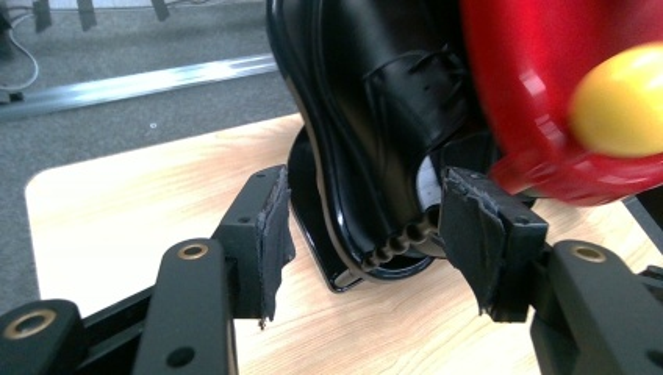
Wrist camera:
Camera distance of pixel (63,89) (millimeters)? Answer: Around 1100 millimeters.
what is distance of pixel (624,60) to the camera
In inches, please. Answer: Maybe 3.7 inches.
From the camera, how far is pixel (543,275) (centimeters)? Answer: The depth is 7.0 centimeters.
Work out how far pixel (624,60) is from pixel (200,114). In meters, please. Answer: I get 1.226 meters.
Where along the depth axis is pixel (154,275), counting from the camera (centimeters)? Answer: Its depth is about 35.8 centimeters.
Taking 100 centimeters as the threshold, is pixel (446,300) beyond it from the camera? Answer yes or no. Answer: No.
